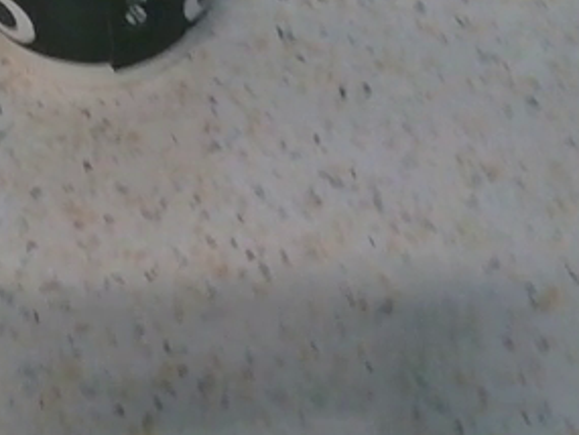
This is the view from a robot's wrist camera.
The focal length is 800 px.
The distance between the lens and the spot at (504, 21) is 24 cm.
Given the spot at (61, 336) and the spot at (82, 72), the farther one from the lens is the spot at (82, 72).
From the viewpoint of this photo, the spot at (3, 291) is 18 cm away.
From the camera's viewpoint, the closer of the spot at (545, 64) and the spot at (129, 309) is the spot at (129, 309).
The distance of the spot at (129, 309) from the spot at (3, 291) is about 3 cm.
